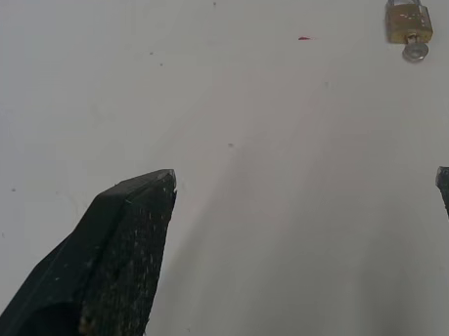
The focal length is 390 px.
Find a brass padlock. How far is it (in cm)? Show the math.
Pixel: (408, 22)
Edge pixels: (385, 26), (431, 26)
Span in pixels = 431 - 385 = 46 px
Real span ~ 2.4 cm
Distance from the camera = focal length * real span / span in pixels = 390 * 2.4 / 46 = 20.3 cm
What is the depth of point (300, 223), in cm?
15.7
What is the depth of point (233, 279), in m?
0.143
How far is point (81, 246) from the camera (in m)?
0.064
